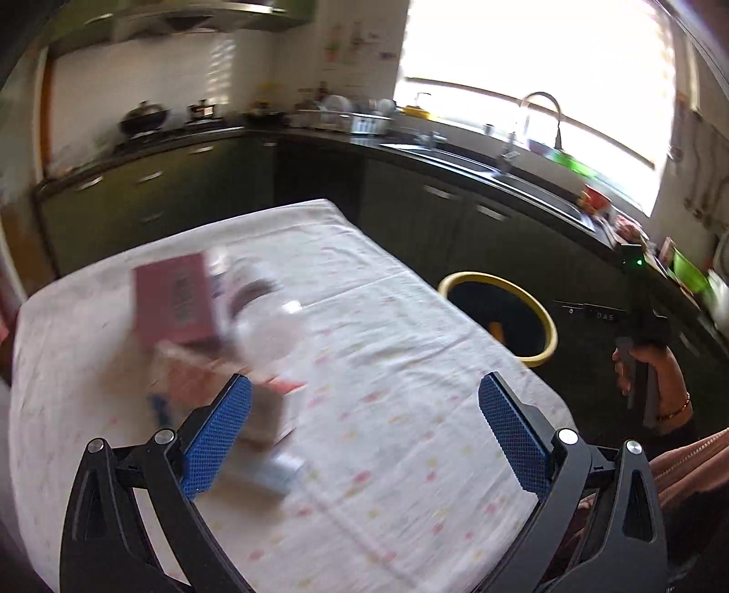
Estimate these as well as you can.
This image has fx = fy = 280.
From the camera's point of view, is the surface at 331,169 more than 60 cm away? Return a boolean.
Answer:
true
From the camera's point of view, is the surface at 488,75 more than 60 cm away? Return a boolean.
Answer:
true
From the camera's point of view, is the surface at 487,241 more than 40 cm away? Return a boolean.
Answer:
true
From the camera's point of view, is the surface at 546,509 more than 2 cm away? Return a boolean.
Answer:
true
From the camera's point of view, is the surface at 527,96 more than 40 cm away? Return a boolean.
Answer:
true
From the camera's point of view, is the surface at 433,110 more than 200 cm away? Return a boolean.
Answer:
false
What distance is there between the surface at 433,110 and the surface at 487,241?
Answer:
90.8 cm
What's the camera depth reading for the surface at 571,377?
Answer:
72.2 cm
